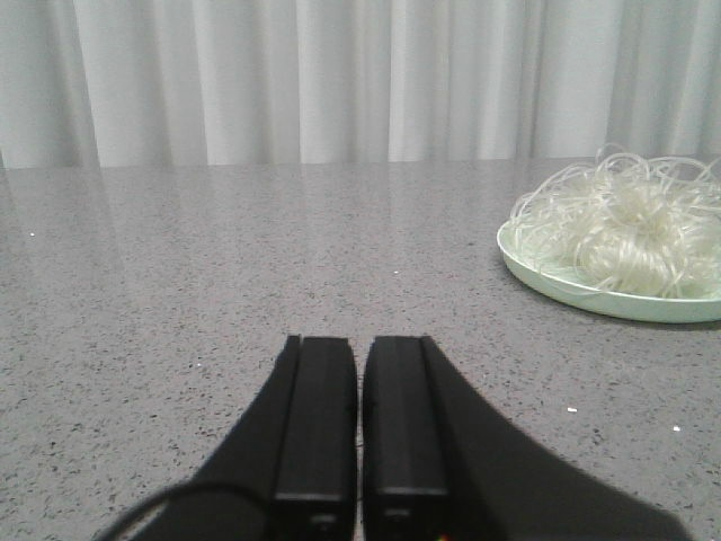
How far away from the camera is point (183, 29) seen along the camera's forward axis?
735 millimetres

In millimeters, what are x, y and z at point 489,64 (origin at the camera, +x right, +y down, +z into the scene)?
(173, -245, 752)

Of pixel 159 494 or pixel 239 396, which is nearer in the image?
pixel 159 494

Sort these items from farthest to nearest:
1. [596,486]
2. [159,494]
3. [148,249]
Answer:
[148,249]
[159,494]
[596,486]

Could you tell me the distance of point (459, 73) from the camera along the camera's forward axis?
2.552 feet

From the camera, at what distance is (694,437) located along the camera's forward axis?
24.1 cm

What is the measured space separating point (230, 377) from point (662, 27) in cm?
74.8

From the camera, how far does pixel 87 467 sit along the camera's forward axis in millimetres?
233

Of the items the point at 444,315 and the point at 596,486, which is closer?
the point at 596,486

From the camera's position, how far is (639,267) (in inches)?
13.11

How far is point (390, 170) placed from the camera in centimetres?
73.6

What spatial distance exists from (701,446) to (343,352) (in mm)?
206

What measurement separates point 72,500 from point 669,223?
35.8cm

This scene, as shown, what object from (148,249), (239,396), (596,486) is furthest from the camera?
(148,249)

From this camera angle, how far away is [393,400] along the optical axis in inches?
3.68

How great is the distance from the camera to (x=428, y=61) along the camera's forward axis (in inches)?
29.77

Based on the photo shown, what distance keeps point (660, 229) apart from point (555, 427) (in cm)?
17.4

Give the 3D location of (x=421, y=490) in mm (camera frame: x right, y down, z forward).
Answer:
(8, 33, 75)

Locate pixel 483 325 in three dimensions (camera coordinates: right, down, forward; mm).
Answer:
(75, 49, 337)

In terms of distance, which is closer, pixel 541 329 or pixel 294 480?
pixel 294 480

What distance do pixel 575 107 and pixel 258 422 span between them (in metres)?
0.79

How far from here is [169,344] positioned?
1.069ft

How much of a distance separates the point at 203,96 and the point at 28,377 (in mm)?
541
